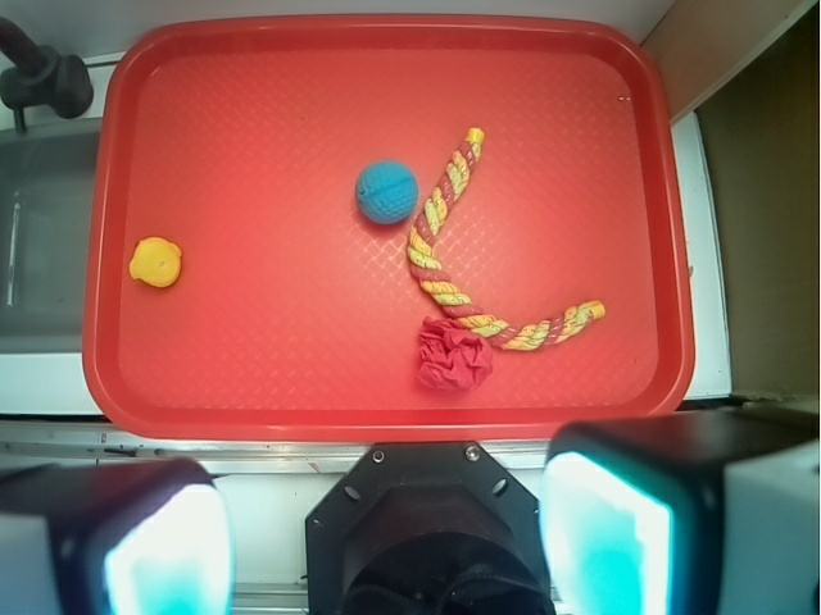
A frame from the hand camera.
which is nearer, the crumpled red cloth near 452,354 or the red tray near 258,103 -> The crumpled red cloth
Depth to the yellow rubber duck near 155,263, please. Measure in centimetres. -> 26.8cm
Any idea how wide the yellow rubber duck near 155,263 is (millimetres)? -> 30mm
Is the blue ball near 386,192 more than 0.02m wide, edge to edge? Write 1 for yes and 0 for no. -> 1
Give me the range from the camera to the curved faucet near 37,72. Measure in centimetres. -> 25.8cm
